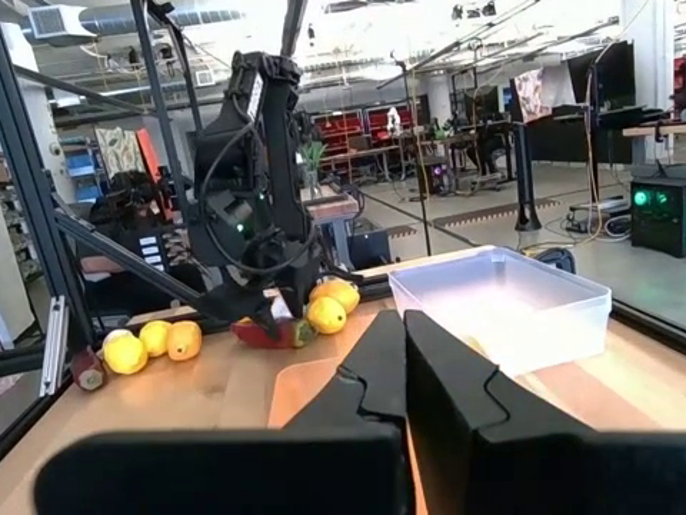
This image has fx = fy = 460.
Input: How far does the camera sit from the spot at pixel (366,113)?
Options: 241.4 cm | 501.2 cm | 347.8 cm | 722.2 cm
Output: 501.2 cm
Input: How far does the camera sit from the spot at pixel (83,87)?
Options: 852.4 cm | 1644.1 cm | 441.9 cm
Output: 441.9 cm
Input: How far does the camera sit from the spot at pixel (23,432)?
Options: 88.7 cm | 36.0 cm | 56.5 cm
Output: 56.5 cm
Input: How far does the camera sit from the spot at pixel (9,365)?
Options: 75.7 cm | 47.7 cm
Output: 75.7 cm
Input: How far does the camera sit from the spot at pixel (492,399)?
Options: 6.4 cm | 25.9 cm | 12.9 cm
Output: 6.4 cm
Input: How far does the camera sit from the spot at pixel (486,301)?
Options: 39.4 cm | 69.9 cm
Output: 69.9 cm
